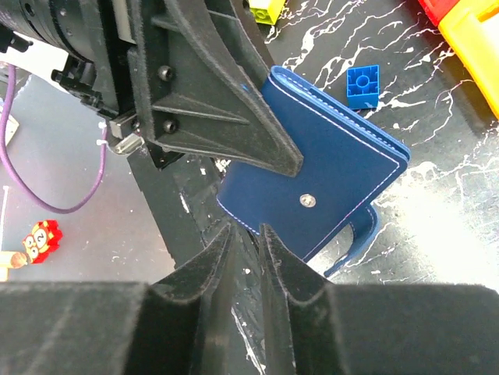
If this photo were placed immediately to the left of another photo, would the small blue block at (362, 80) be closer to the join than to this photo's outer edge?
[A] yes [B] no
=> A
To get the navy-blue folding card holder at (352, 160) centred in the shot as soon as possible, should the camera turn right or left?
[A] right [B] left
=> A
